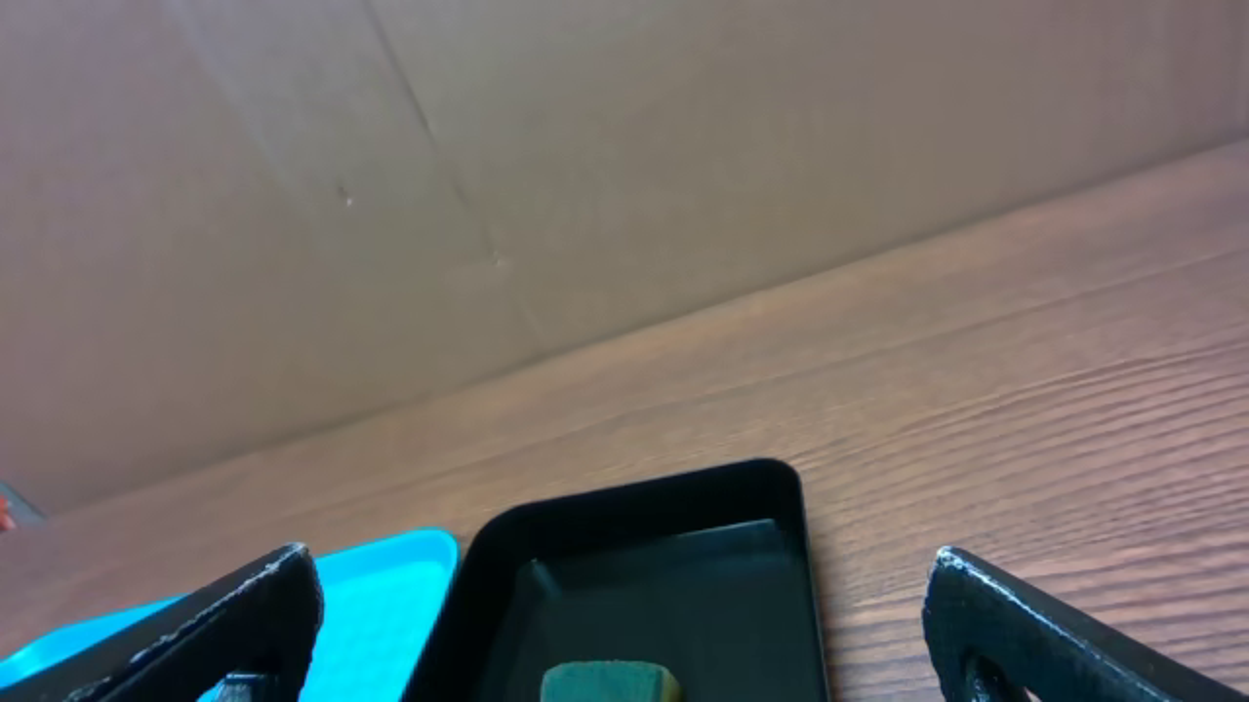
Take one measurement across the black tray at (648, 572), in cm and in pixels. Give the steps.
Actual size ~ 18.7 cm
Edge pixels: (455, 581), (812, 581)
Size in the image = 812 - 455 = 357 px
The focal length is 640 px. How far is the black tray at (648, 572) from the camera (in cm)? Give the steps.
Depth = focal length * actual size / size in the image = 640 * 18.7 / 357 = 33.5 cm
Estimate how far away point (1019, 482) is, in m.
0.311
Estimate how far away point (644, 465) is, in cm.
43.8
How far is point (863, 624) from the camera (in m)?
0.276
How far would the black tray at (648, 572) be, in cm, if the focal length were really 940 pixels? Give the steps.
Depth = focal length * actual size / size in the image = 940 * 18.7 / 357 = 49.2 cm
